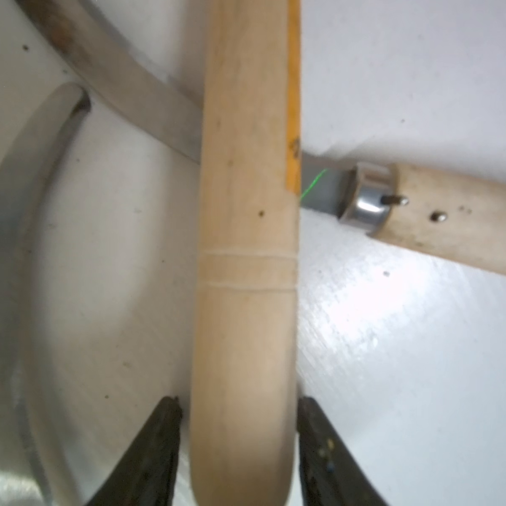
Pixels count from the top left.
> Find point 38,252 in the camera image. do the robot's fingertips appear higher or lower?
The robot's fingertips are lower in the camera image.
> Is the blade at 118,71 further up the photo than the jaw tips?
Yes.
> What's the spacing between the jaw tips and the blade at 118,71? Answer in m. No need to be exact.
About 0.11 m from the blade at 118,71.
